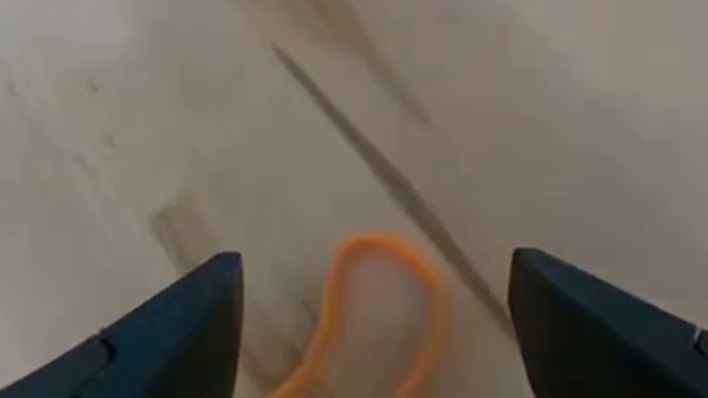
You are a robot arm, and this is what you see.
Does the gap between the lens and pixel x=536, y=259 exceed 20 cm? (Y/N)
N.
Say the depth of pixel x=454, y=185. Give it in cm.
Its depth is about 12.4 cm.
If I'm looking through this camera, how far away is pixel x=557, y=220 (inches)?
4.7 in, roughly.
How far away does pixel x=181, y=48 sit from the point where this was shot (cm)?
I'd estimate 14.2 cm.
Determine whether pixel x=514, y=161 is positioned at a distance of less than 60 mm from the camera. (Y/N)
N.
